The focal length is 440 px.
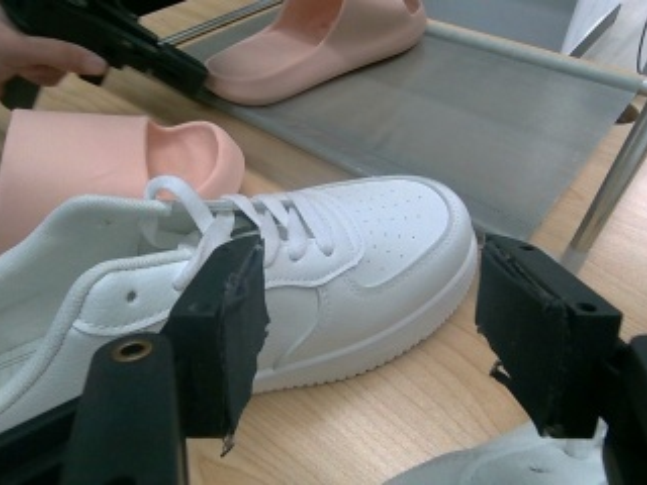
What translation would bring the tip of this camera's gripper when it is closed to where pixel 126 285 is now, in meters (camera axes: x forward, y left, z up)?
(0.029, 0.075, -0.007)

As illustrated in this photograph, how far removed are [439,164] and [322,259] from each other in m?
0.184

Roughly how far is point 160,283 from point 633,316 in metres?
0.244

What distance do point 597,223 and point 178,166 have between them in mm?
261

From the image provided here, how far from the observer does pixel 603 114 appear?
365mm

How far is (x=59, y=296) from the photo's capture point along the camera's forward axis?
20.4cm

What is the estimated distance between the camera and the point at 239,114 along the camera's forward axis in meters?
0.394

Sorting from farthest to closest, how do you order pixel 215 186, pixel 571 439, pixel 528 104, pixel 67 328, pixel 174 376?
pixel 528 104
pixel 215 186
pixel 67 328
pixel 571 439
pixel 174 376

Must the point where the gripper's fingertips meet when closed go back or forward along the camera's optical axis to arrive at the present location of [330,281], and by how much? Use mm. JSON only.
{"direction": "forward", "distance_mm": 72}

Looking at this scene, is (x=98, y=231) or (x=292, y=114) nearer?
(x=98, y=231)

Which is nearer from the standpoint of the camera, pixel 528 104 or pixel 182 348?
pixel 182 348

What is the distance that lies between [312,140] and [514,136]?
164mm

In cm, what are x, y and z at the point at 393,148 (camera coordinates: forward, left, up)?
(34.9, -5.6, 7.5)

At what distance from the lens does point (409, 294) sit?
20.4 cm

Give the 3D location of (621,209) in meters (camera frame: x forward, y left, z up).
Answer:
(0.293, -0.203, 0.023)

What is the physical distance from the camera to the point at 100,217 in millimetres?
174

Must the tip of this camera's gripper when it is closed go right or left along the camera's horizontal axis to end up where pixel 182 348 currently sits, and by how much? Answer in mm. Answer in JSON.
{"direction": "left", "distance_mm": 34}

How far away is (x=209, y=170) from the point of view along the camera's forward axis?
0.297 meters

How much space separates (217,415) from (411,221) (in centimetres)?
15.7

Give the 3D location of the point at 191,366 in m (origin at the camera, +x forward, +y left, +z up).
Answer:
(0.072, 0.022, -0.020)

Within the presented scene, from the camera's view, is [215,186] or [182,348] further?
[215,186]

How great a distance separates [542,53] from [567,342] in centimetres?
46.3

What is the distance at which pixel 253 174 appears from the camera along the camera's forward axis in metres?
0.339

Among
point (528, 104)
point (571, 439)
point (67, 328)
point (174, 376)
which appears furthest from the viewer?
point (528, 104)

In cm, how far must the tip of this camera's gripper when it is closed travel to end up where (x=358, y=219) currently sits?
9.6

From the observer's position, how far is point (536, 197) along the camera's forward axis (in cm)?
30.2

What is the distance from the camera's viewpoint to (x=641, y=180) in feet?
1.020
